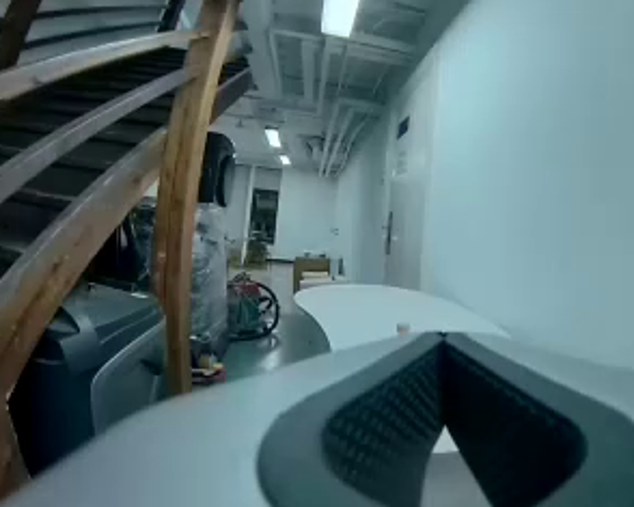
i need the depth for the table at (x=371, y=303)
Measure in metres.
1.28
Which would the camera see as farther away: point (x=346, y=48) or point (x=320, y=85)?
point (x=320, y=85)
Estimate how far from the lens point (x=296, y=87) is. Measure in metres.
3.32
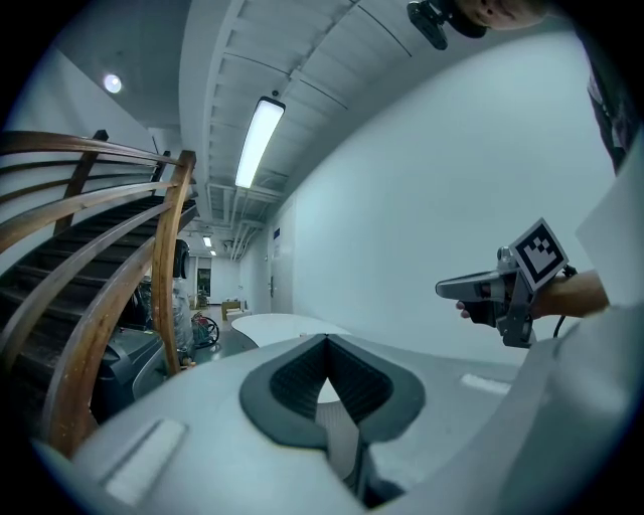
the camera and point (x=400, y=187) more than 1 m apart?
No.
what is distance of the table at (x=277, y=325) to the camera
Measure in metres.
0.99
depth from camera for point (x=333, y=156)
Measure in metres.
1.12
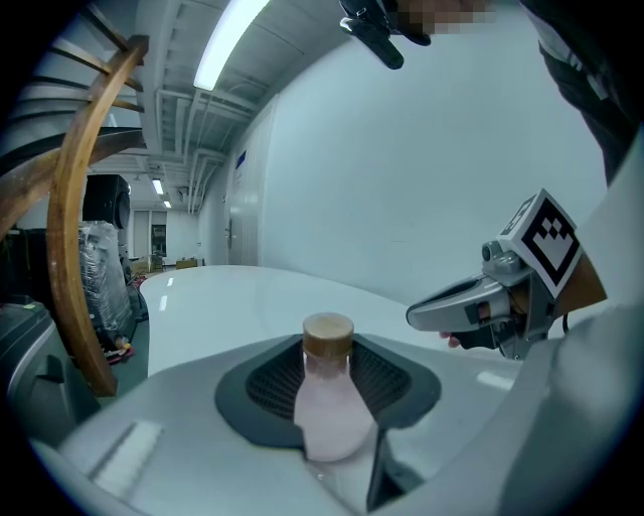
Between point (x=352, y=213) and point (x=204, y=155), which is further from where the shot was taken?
point (x=204, y=155)
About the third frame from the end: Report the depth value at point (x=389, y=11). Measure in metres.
1.78
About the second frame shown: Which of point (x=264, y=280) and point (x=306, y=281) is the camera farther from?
point (x=264, y=280)
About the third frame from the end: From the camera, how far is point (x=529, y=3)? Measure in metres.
0.67
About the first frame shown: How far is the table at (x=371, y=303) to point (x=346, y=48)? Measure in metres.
1.79
